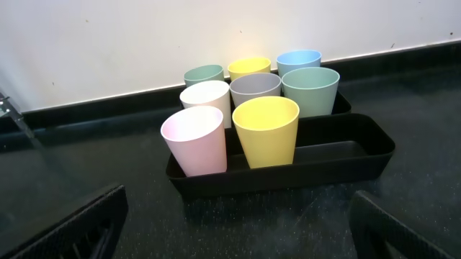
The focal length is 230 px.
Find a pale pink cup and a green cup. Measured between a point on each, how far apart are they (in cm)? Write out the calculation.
Pale pink cup: pixel (192, 128), depth ≈ 31.2 cm
Green cup: pixel (318, 88), depth ≈ 31.1 cm
Offset across the image ≈ 17.6 cm
Depth offset = 31.2 − 31.1 = 0.1 cm
Total distance = √(offset across the image² + depth offset²) = √(17.6² + 0.1²) = 17.6 cm
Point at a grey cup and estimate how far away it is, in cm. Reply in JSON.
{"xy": [258, 85], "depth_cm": 39.5}
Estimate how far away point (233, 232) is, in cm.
25.0
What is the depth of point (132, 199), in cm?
32.3
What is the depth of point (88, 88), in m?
0.552
